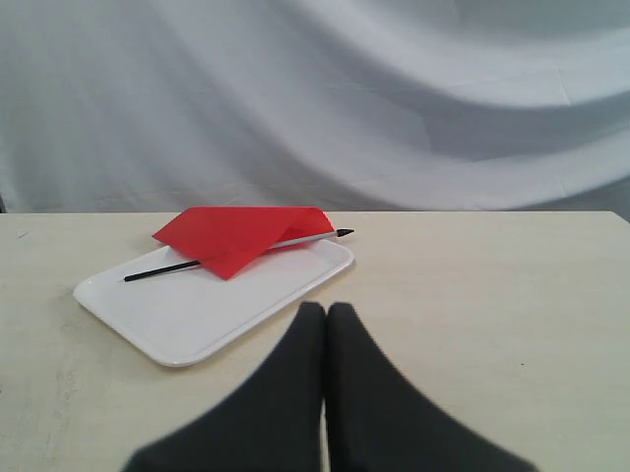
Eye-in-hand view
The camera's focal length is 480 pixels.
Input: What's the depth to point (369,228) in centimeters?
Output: 67.7 cm.
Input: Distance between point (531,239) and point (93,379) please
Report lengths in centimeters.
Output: 54.6 cm.
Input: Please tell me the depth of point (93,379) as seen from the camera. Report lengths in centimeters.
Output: 40.1 cm.
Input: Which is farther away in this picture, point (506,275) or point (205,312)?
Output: Point (506,275).
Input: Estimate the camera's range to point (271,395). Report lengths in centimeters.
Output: 7.4 cm.
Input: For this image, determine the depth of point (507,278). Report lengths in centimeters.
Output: 56.0 cm.
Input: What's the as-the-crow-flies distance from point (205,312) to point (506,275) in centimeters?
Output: 34.1 cm.
